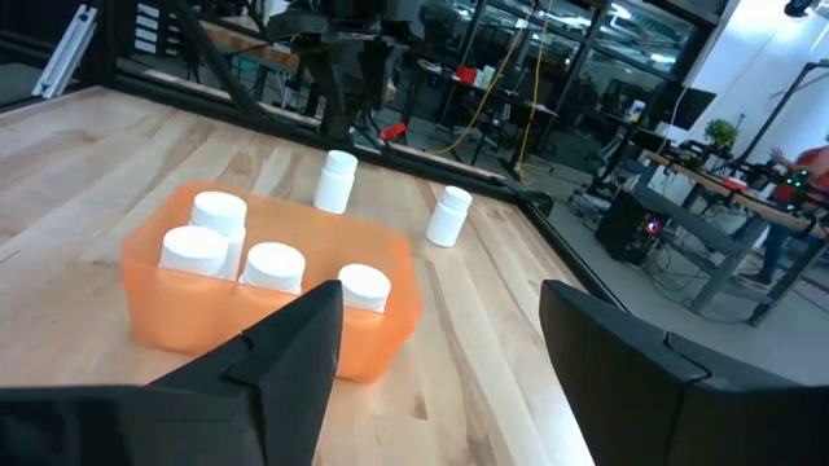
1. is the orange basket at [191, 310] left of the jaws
yep
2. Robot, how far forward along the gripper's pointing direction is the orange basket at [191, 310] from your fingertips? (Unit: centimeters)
11.6 cm
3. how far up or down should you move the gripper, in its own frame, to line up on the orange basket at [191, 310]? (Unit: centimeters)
7.2 cm down
